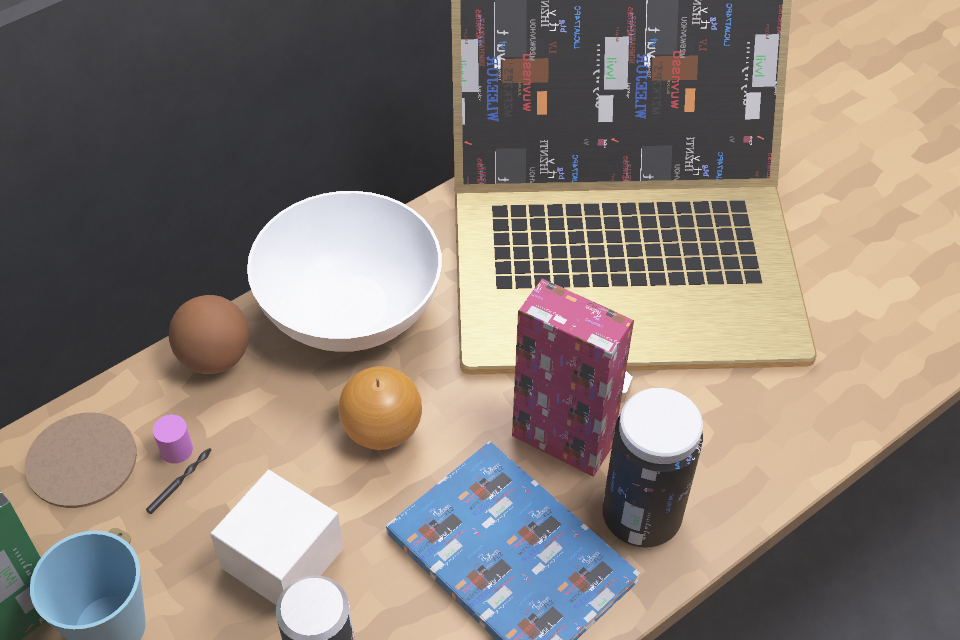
The range from the camera to the cup seen at (90, 588) is 1.1 metres.
Of the pair the laptop seen at (626, 176) and the box seen at (569, 375), the one farther out is the laptop.
A string stretched from the cup seen at (90, 588) to the spot at (438, 471) would measure 0.3 metres.
Relative to the camera, the cylinder seen at (173, 439) sits at a depth of 1.1 metres.
The distance between the lens and the spot at (835, 608) is 1.7 metres.
Looking through the camera, the spot at (681, 256) is about 1.3 metres away.
